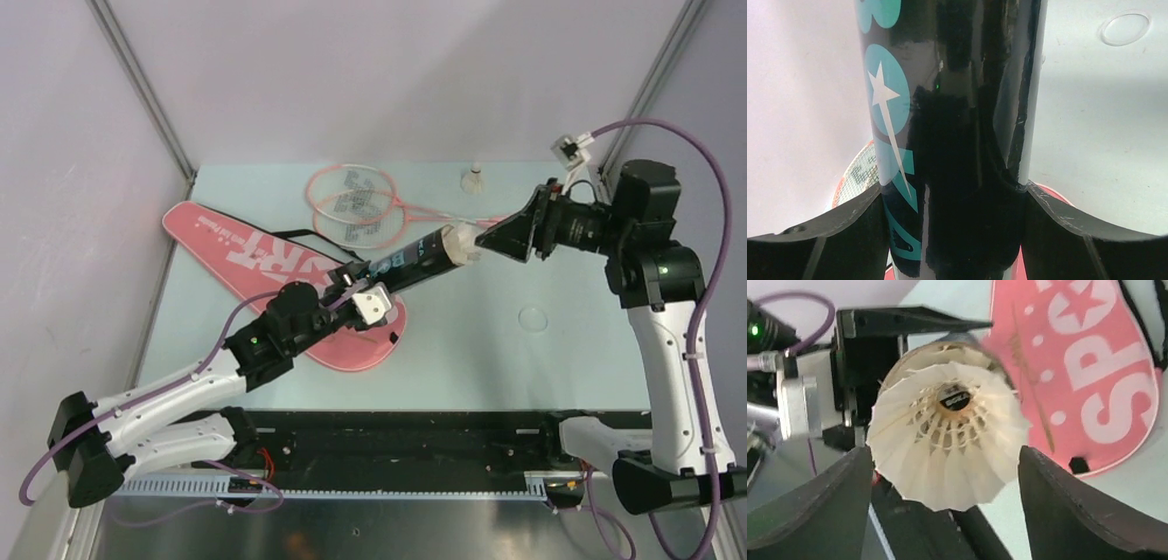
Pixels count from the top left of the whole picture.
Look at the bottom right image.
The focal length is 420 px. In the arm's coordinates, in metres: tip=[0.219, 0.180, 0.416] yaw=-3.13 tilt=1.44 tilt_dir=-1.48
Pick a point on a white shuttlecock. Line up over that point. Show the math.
White shuttlecock: pixel (946, 424)
Where the gripper would land: (1002, 484)
Error right in the image ≈ -0.020 m
Error up in the image ≈ 0.029 m
Image right, in the arm's axes = (cos(yaw), sin(yaw)) = (cos(-3.13), sin(-3.13)) = (-1.000, -0.012)
Image up, in the arm's axes = (-sin(yaw), cos(yaw)) = (0.012, -1.000)
Move = error right * image right + error up * image up = -0.020 * (-1.000, -0.012) + 0.029 * (0.012, -1.000) = (0.020, -0.029) m
Target = tip + move = (0.219, 0.180) + (0.020, -0.029) = (0.239, 0.151) m
Distance to move = sqrt(0.020^2 + (-0.029)^2) = 0.035 m
Lined up before the move (within 0.02 m)? 0.035 >= 0.02, so no
